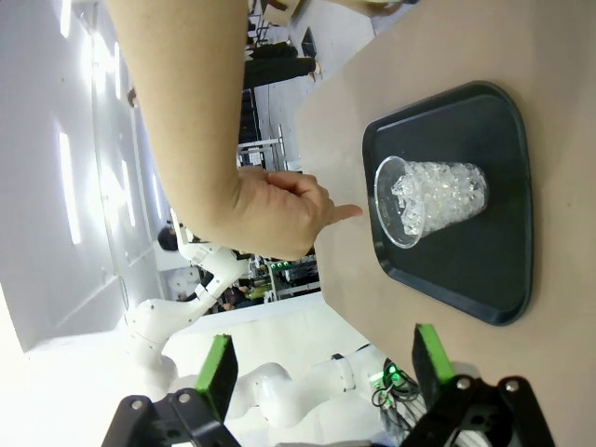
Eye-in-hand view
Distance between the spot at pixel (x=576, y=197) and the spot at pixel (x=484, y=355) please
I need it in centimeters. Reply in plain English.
The distance from the spot at pixel (x=576, y=197) to the spot at pixel (x=484, y=355) is 26.1 centimeters.
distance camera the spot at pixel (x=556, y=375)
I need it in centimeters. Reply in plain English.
From the lens, the spot at pixel (x=556, y=375) is about 26.1 centimeters away.
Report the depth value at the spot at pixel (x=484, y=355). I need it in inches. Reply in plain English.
The spot at pixel (x=484, y=355) sits 15.4 inches from the camera.
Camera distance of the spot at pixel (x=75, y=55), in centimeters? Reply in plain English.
The z-distance from the camera to the spot at pixel (x=75, y=55) is 300.2 centimeters.
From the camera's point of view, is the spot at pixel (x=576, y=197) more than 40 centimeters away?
nope
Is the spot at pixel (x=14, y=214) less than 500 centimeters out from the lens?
yep
